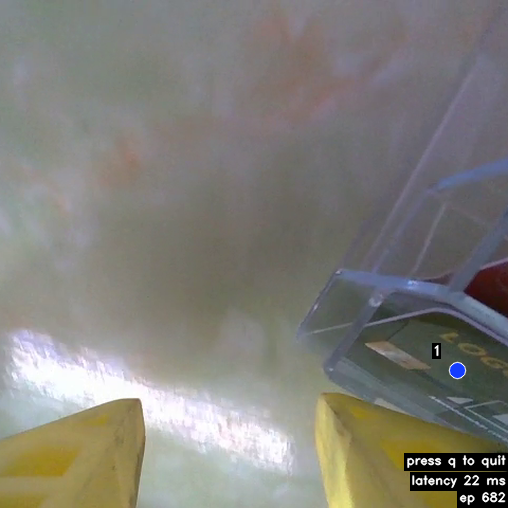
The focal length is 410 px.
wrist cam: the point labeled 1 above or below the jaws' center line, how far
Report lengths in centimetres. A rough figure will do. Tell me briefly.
I'd say 2 cm up.

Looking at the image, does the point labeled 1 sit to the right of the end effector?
Yes

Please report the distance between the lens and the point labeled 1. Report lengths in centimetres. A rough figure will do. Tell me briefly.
Somewhere near 8 cm.

